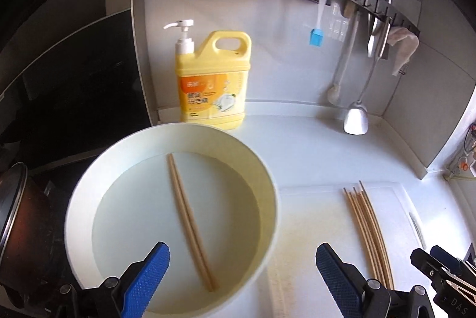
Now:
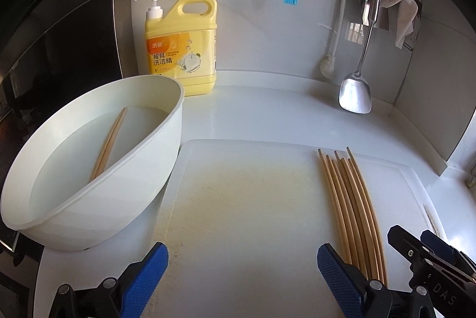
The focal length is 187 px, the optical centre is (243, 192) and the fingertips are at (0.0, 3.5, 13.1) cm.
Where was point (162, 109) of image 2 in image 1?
[215, 157]
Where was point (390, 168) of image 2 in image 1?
[387, 188]
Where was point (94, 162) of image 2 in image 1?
[176, 214]
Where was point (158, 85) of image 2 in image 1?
[209, 135]
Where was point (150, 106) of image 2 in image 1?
[199, 153]
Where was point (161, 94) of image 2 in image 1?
[213, 143]
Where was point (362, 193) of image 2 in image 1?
[374, 219]
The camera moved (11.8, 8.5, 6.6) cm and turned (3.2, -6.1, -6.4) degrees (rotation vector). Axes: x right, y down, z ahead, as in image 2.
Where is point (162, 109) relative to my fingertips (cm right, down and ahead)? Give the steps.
Match in image 1: (215, 157)
Lens distortion: too large to triangulate
Depth ≈ 25.0 cm
Right of the camera ≈ -12.4 cm
Down from the camera ≈ -12.7 cm
From the fingertips = (right, down, depth) − fingertips = (-12.4, -12.7, 25.0) − (0.0, 3.5, 13.1) = (-12.4, -16.2, 11.9) cm
Between the fingers? no
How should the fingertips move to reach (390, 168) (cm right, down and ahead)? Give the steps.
Match in image 1: (387, 188)
Lens distortion: too large to triangulate
Depth ≈ 22.7 cm
Right of the camera ≈ 23.4 cm
Down from the camera ≈ -3.8 cm
From the fingertips = (right, down, depth) − fingertips = (23.4, -3.8, 22.7) − (0.0, 3.5, 13.1) = (23.4, -7.3, 9.6) cm
Between the fingers? no
